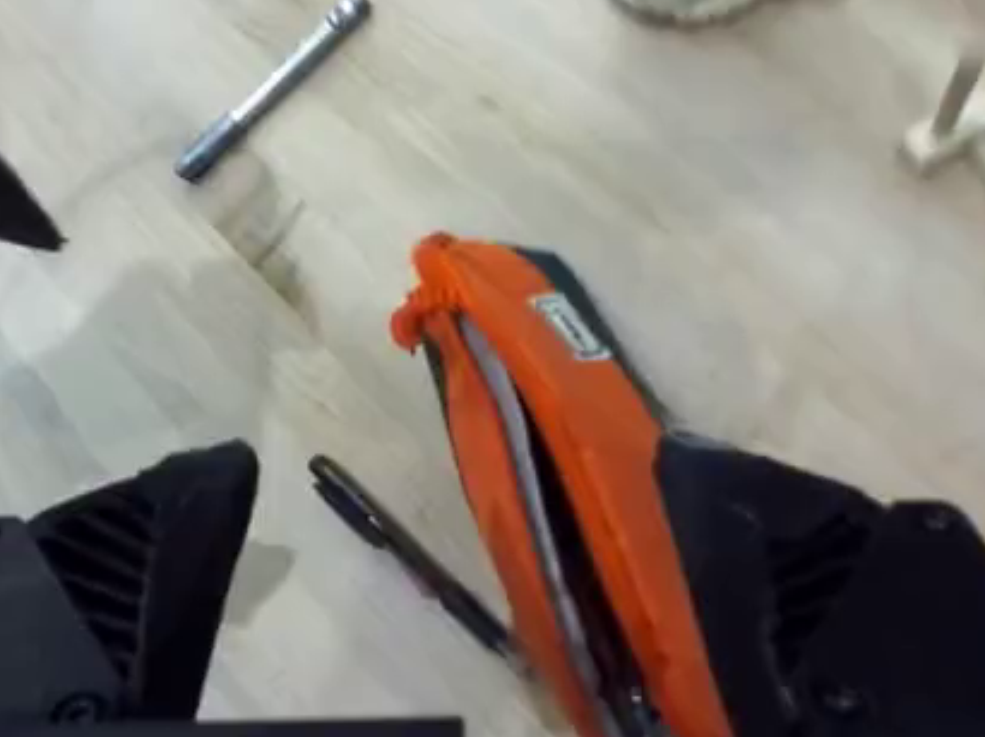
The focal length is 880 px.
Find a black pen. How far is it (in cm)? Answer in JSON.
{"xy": [402, 553], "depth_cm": 41.1}
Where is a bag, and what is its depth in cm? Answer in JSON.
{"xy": [548, 495], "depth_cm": 30.3}
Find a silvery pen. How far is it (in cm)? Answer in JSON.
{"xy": [272, 90], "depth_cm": 48.5}
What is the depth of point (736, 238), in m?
0.39
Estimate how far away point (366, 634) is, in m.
0.42
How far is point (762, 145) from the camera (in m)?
0.39
